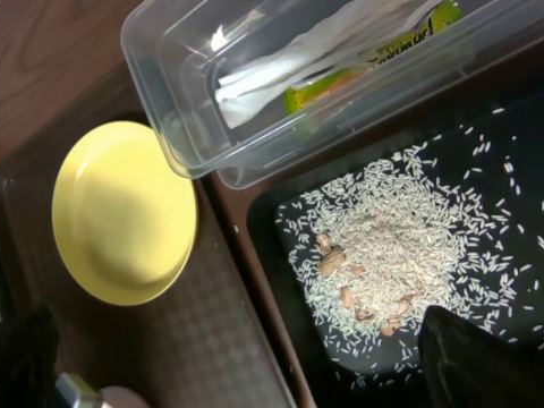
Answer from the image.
Should a planner that only sees the right half of the picture be able to grasp the yellow plate near (125, 203)?

no

A card covers exactly one half of the image, left or right. Which half must it be if the yellow plate near (125, 203) is showing?

right

